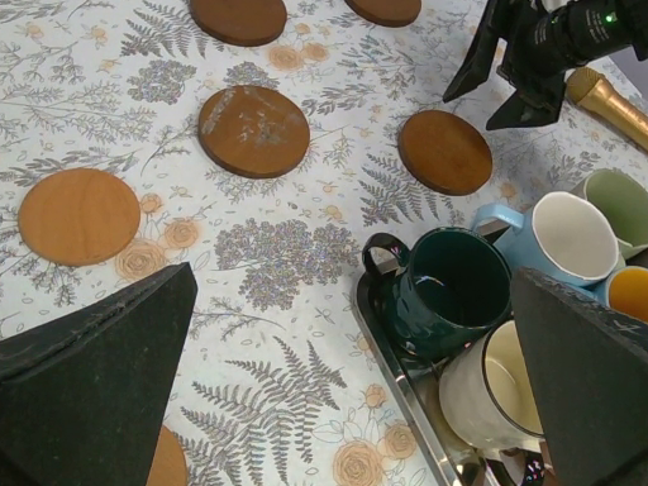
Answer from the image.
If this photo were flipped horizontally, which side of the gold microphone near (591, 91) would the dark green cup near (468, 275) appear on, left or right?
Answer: right
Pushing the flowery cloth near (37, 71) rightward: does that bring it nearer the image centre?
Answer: yes
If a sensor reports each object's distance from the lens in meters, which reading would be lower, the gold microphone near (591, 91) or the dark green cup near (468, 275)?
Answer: the dark green cup
